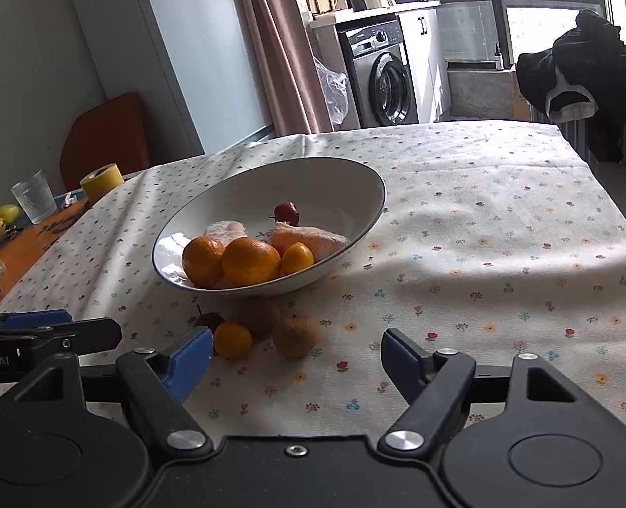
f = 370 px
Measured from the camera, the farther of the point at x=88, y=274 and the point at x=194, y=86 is the point at x=194, y=86.
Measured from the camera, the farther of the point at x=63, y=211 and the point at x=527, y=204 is the point at x=63, y=211.
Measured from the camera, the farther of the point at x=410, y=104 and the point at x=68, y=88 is the point at x=410, y=104.
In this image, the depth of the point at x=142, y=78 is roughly 1027 millimetres.
